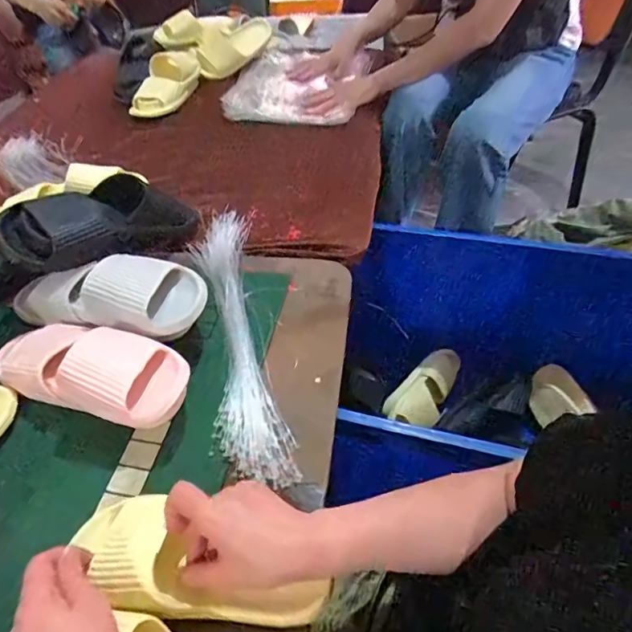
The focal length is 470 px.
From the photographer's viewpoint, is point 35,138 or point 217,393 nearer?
point 217,393

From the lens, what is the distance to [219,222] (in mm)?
780

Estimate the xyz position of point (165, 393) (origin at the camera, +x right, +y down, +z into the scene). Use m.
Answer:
(-0.163, 0.084, 0.507)

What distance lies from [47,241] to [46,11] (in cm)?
132.2

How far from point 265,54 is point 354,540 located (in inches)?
48.03

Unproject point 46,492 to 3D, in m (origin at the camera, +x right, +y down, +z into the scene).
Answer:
(-0.297, 0.194, 0.510)

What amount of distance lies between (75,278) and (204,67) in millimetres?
820

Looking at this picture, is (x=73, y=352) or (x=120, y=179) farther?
(x=120, y=179)

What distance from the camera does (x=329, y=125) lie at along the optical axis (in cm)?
108.0

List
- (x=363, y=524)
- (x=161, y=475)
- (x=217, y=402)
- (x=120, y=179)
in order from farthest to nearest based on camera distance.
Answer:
1. (x=120, y=179)
2. (x=217, y=402)
3. (x=161, y=475)
4. (x=363, y=524)

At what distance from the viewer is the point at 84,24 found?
1.487m

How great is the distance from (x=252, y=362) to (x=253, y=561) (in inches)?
10.18

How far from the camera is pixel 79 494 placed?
0.511 metres

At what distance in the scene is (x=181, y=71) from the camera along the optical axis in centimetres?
115.3

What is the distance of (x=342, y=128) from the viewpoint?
1059 millimetres

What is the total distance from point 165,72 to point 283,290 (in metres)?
0.828

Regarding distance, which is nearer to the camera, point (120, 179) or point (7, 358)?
point (7, 358)

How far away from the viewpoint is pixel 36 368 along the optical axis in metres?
0.528

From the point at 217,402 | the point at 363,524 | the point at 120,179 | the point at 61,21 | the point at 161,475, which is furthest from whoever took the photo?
the point at 61,21

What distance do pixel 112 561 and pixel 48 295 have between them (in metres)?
0.364

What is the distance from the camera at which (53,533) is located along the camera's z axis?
0.490 m

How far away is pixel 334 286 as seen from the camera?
681 millimetres

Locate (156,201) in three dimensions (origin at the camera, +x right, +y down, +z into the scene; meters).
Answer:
(-0.243, -0.175, 0.712)
